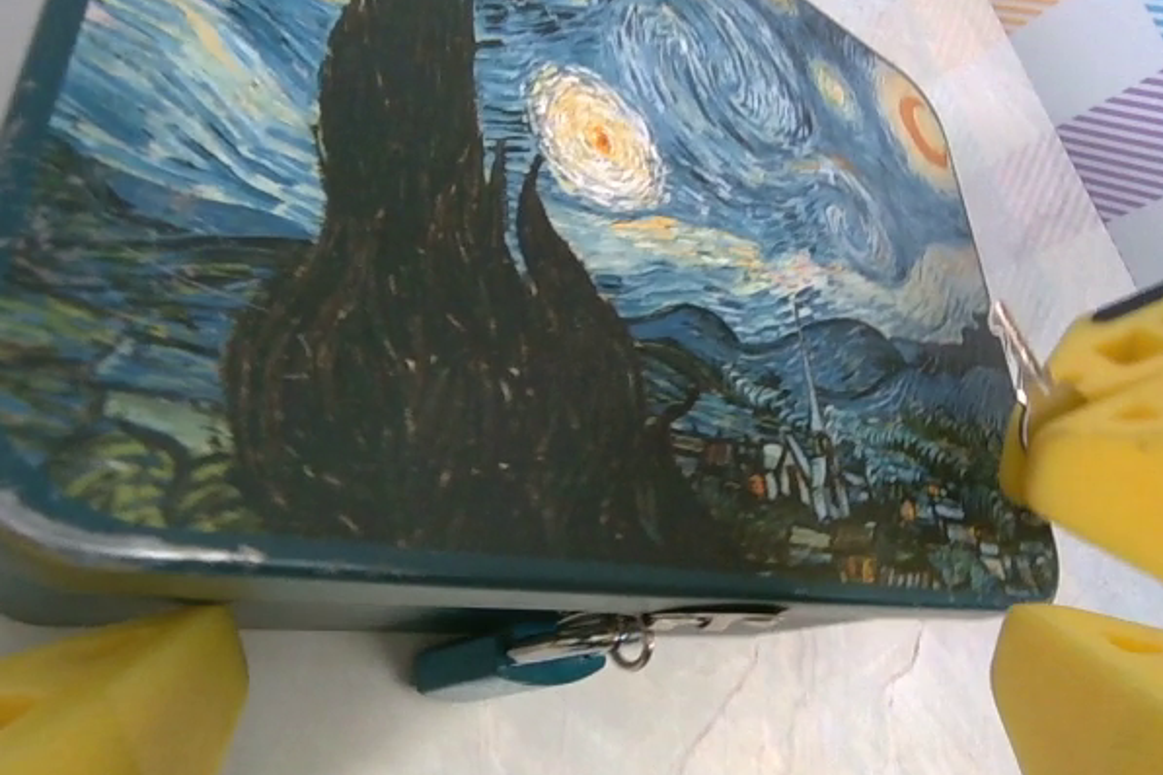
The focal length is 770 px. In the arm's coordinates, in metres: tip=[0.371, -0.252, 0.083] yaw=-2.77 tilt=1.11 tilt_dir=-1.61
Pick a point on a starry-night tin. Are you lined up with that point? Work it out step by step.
Starry-night tin: at (478, 254)
Going straight down, the gripper lands at: (460, 680)
Offset right in the picture: about -0.031 m (measured parallel to the ground, though from here the point appears right of the landing spot)
Offset up in the picture: about 0.037 m
Picture right, in the arm's axes = (cos(yaw), sin(yaw)) = (cos(-2.77), sin(-2.77)) = (-0.932, -0.363)
Picture up, in the arm's axes = (-sin(yaw), cos(yaw)) = (0.363, -0.932)
Move = offset right * picture right + offset up * picture up = -0.031 * (-0.932, -0.363) + 0.037 * (0.363, -0.932) = (0.042, -0.023) m
Target = tip + move = (0.371, -0.252) + (0.042, -0.023) = (0.413, -0.275) m
Distance to move = sqrt(0.042^2 + (-0.023)^2) = 0.048 m
Lined up (within 0.02 m)? 0.048 >= 0.02, so no
